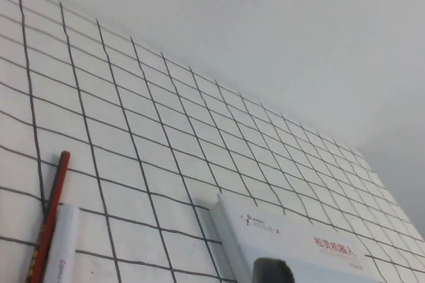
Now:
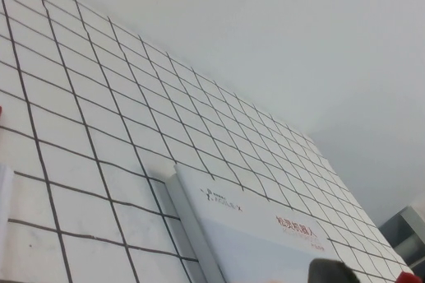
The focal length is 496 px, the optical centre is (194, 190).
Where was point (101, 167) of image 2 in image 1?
[152, 198]
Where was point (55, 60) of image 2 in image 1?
[114, 102]
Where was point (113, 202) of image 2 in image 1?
[161, 231]
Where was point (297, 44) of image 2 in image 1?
[344, 64]
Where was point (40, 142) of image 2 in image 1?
[101, 180]
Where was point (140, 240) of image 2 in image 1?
[184, 264]
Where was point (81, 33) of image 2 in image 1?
[137, 72]
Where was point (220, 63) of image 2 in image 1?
[267, 86]
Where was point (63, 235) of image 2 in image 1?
[119, 262]
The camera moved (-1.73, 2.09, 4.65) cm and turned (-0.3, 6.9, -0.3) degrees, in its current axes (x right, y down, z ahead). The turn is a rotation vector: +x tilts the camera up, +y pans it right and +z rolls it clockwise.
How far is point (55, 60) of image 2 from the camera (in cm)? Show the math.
Same point in image 1: (114, 102)
Lens distortion: small
Without the rotation = (114, 102) rotated by (0.3, -6.9, 0.3) degrees = (52, 96)
Parallax in y = 96 - 60 = 36 px
Pixels from centre = 96 - 190 = -94 px
Depth = (focal length · move down - pixels from centre · move ahead) / parallax = (496 · 2.09 - (-94) · 4.65) / 36 = (1036.64 - (-437.1)) / 36 = 1473.74 / 36 = 40.9 cm
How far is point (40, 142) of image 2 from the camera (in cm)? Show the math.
Same point in image 1: (101, 180)
Lens distortion: small
Without the rotation = (101, 180) rotated by (0.3, -6.9, 0.3) degrees = (37, 176)
Parallax in y = 176 - 142 = 34 px
Pixels from centre = 176 - 190 = -14 px
Depth = (focal length · move down - pixels from centre · move ahead) / parallax = (496 · 2.09 - (-14) · 4.65) / 34 = (1036.64 - (-65.1)) / 34 = 1101.74 / 34 = 32.4 cm
